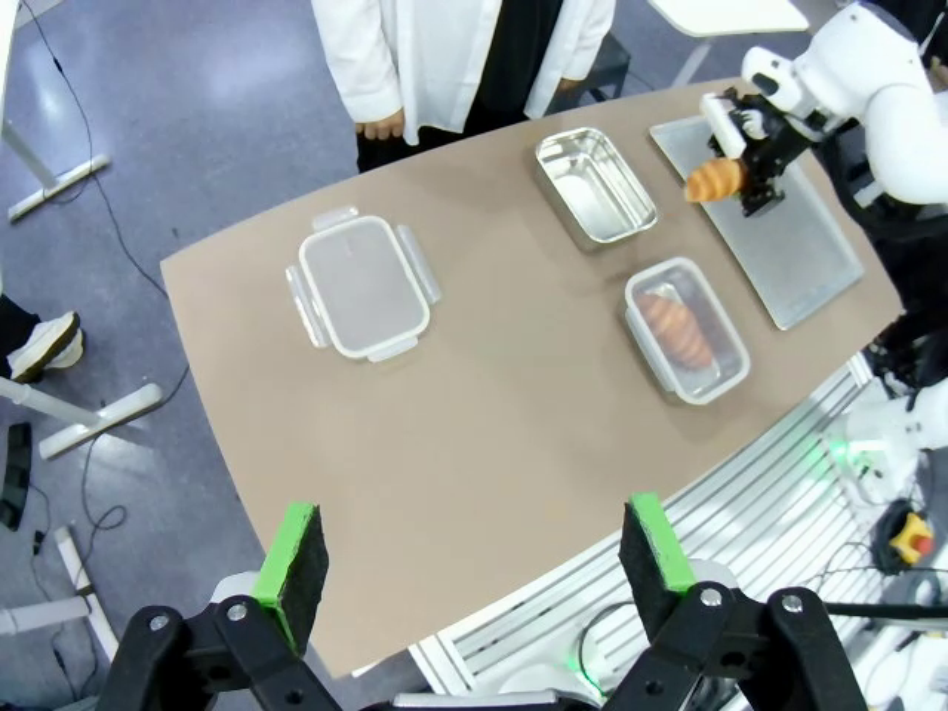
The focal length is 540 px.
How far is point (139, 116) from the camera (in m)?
1.677
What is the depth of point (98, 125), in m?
1.640
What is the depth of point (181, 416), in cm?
143.6
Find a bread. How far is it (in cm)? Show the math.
Pixel: (670, 319)
Edges: (658, 296), (697, 369)
Span in the image = √((697 − 658)² + (369 − 296)²) = 83 px
Physical span ≈ 11.8 cm
Depth = focal length × physical span / span in the image = 540 × 11.8 / 83 = 76.8 cm
